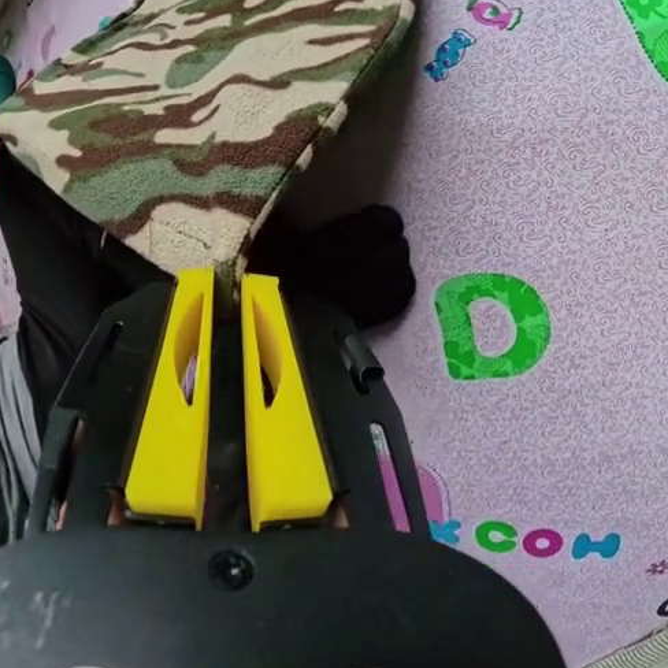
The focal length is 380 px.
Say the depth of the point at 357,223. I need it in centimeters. About 33.1 centimeters.
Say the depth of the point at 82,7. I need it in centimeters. About 46.1 centimeters.
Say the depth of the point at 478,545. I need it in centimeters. About 39.0 centimeters.
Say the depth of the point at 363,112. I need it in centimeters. About 31.3 centimeters.
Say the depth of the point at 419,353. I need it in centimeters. About 36.5 centimeters.
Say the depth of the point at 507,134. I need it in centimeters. About 26.7 centimeters.
